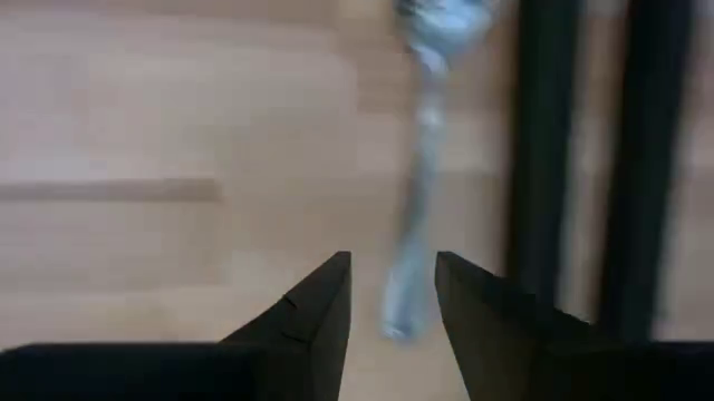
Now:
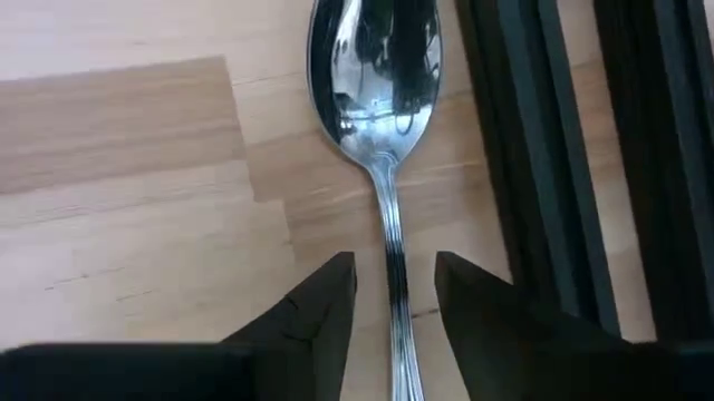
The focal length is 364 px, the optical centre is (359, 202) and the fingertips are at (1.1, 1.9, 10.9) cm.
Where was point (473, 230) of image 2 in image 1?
[495, 125]
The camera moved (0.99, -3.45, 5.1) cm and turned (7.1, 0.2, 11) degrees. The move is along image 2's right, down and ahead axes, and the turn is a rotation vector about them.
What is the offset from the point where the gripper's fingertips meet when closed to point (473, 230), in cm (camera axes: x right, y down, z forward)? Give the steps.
In image 1: (495, 125)
Lens distortion: small
Without the rotation = (495, 125) rotated by (-7.1, -0.2, -11) degrees = (478, 147)
Shift in y = 147 - 230 = -83 px
Pixels from centre = 147 - 202 = -55 px
Depth = (focal length * move down - pixels from centre * move ahead) / shift = (364 * (-3.45) - (-55) * 5.1) / (-83) = (-1255.8 - (-280.5)) / (-83) = -975.3 / (-83) = 11.8 cm
Right of the camera = (x - centre x) * depth / focal length = (473 - 359) * 11.8 / 364 = 3.7 cm
Down from the camera = (y - centre y) * depth / focal length = (230 - 202) * 11.8 / 364 = 0.9 cm
Offset = (right, down, depth) - fingertips = (3.7, 0.9, 11.8) - (1.1, 1.9, 10.9) = (2.6, -1.0, 0.9) cm
Between the fingers? maybe
